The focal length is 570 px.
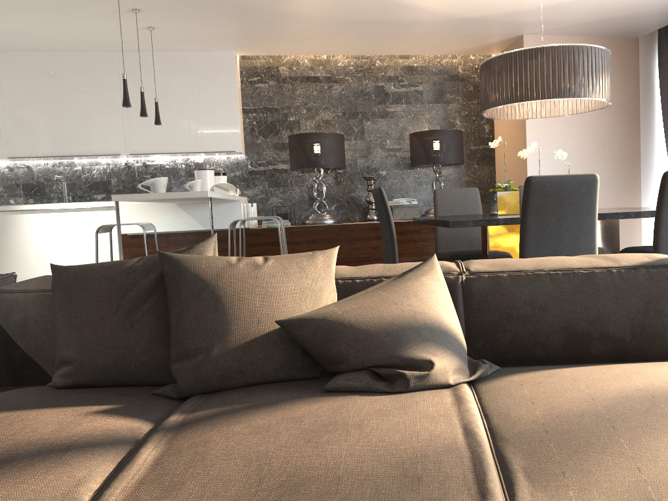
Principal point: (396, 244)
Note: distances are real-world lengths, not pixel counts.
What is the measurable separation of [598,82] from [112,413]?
9.95ft

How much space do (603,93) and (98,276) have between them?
2.88 m

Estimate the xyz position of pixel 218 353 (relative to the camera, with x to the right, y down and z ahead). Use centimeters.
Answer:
(-43, 26, 137)

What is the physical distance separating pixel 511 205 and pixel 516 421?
2.57 meters

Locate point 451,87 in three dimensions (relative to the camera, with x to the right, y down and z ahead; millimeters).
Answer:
(629, -1824, 6664)

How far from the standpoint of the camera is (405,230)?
5.97 m

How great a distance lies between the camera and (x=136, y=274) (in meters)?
1.55

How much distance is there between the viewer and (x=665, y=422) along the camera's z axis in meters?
1.07

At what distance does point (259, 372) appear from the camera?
4.51 ft

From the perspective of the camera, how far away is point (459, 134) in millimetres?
6170

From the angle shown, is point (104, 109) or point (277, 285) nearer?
point (277, 285)

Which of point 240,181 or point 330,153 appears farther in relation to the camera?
point 240,181

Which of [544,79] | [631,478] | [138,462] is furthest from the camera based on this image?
[544,79]

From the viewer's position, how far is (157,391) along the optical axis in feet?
4.50

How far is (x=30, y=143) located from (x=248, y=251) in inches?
93.9

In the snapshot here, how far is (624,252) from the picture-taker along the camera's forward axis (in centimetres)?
394

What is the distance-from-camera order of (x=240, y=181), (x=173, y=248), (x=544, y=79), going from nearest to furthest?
(x=544, y=79), (x=173, y=248), (x=240, y=181)

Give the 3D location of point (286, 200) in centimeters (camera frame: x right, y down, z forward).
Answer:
(-124, -50, 644)

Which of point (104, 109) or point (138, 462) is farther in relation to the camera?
point (104, 109)

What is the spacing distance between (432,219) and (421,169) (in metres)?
3.28

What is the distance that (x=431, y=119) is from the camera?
21.8 ft

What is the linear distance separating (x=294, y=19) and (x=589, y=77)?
2.81 m

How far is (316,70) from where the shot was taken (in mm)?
6403
